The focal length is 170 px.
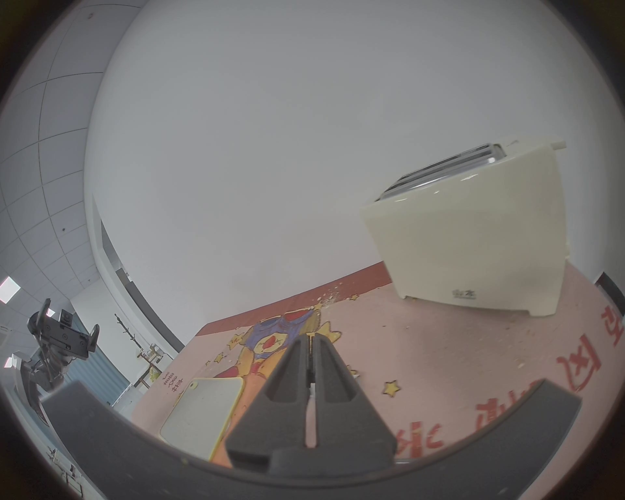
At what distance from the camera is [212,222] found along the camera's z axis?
0.472 m

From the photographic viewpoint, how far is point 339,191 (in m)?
0.336

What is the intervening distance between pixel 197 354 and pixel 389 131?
85.8cm

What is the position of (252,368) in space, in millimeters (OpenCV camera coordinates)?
(-118, 236, 286)

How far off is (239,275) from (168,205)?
0.392m

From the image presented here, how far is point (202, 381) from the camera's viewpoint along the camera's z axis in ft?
1.034

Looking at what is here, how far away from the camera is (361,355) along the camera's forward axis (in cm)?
19.5

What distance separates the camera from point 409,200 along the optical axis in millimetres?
152

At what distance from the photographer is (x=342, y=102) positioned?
0.258m

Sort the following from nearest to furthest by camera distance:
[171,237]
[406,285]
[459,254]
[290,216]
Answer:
[459,254]
[406,285]
[290,216]
[171,237]

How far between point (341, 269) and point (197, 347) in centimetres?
65.6

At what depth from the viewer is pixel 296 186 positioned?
1.170 feet

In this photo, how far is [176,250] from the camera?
1.964ft

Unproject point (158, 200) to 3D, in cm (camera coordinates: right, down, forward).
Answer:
(-61.2, -20.0, 51.7)

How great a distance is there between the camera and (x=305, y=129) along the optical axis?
29.9 cm

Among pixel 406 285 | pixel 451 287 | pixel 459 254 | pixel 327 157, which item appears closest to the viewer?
pixel 459 254

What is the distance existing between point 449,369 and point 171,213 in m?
0.821

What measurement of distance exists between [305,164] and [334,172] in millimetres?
63

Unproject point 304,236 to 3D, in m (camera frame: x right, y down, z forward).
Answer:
(-0.016, -0.034, 0.402)

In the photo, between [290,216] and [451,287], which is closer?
[451,287]

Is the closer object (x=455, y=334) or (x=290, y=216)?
(x=455, y=334)

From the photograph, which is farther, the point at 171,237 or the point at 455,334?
the point at 171,237

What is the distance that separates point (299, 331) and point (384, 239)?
9.54 inches
